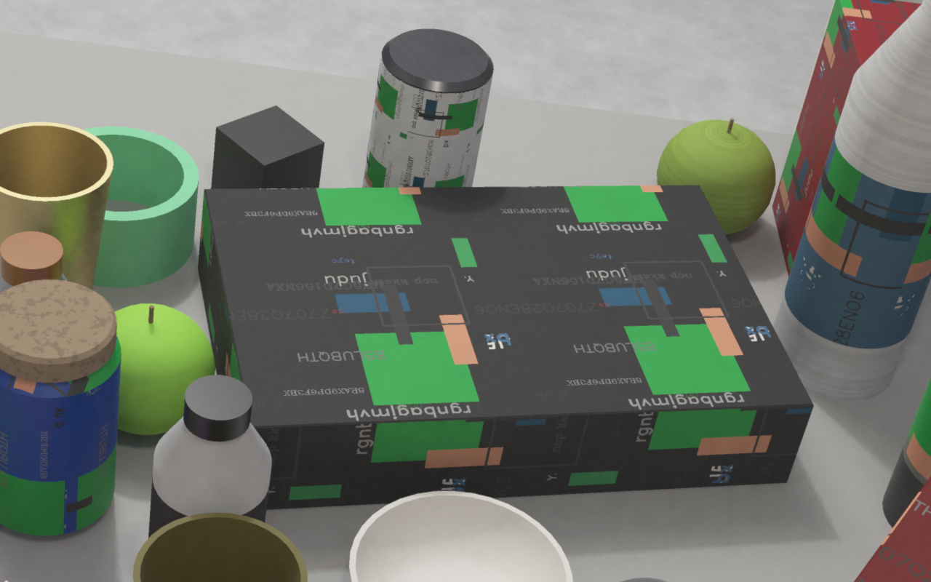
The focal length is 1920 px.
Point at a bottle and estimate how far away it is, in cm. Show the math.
Pixel: (211, 457)
Endpoints: (209, 512), (218, 375)
Span in the image = sqrt((218 - 209)^2 + (512 - 375)^2) = 137 px
Physical span ≈ 6.1 cm
Depth = focal length * physical span / span in the image = 1920 * 6.1 / 137 = 85.5 cm
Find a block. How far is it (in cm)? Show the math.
Pixel: (266, 153)
Endpoints: (214, 147), (323, 146)
Span in the image = sqrt((323 - 214)^2 + (147 - 146)^2) = 109 px
Physical span ≈ 6.6 cm
Depth = focal length * physical span / span in the image = 1920 * 6.6 / 109 = 116.3 cm
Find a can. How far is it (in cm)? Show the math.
Pixel: (428, 111)
Endpoints: (419, 186), (441, 30)
Span in the image = sqrt((441 - 419)^2 + (186 - 30)^2) = 158 px
Physical span ≈ 9.3 cm
Depth = focal length * physical span / span in the image = 1920 * 9.3 / 158 = 113.0 cm
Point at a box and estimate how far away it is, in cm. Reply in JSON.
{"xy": [494, 342], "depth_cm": 101.7}
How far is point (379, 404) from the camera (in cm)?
96.5
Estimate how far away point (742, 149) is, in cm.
118.7
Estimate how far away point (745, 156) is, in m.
1.19
